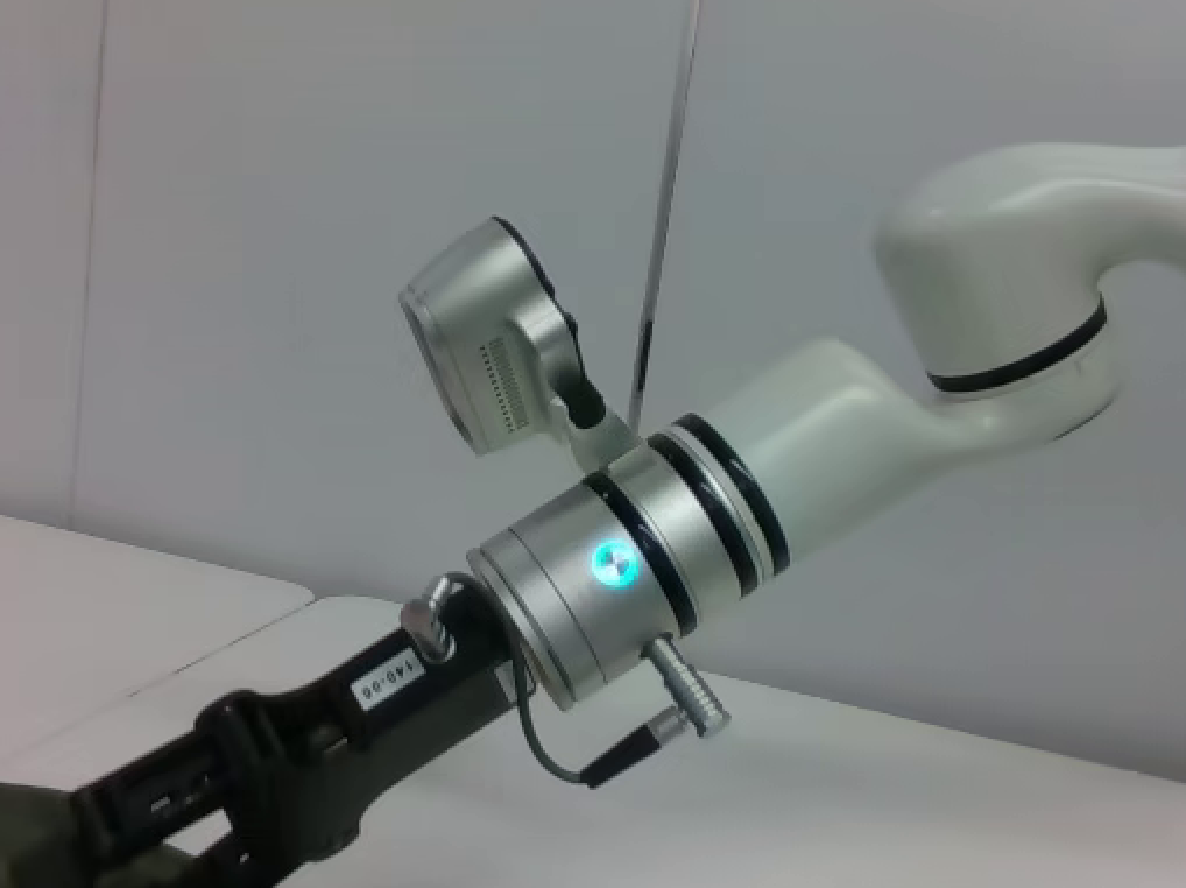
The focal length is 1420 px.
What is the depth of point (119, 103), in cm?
90.0
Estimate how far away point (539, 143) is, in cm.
82.7
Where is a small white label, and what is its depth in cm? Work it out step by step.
Location: (392, 674)
Edges: (358, 698), (419, 659)
Size in pixels = √((419 − 358)² + (698 − 659)²) = 72 px
Actual size ≈ 2.4 cm
Depth = focal length × actual size ÷ size in pixels = 1420 × 2.4 ÷ 72 = 47.3 cm
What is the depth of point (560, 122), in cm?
82.2
